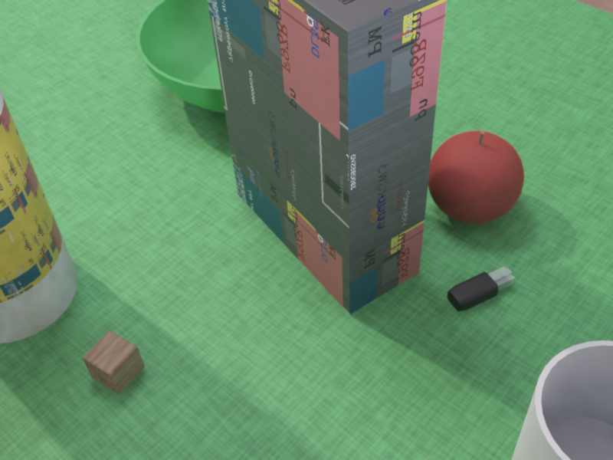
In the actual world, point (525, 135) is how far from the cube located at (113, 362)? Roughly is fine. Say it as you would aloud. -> Three hundred seventy-three millimetres
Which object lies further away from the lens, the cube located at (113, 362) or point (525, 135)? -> Point (525, 135)
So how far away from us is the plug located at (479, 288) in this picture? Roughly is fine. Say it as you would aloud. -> Four hundred ninety-six millimetres
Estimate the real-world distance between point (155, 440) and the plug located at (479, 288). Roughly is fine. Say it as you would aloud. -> Two hundred twenty-seven millimetres
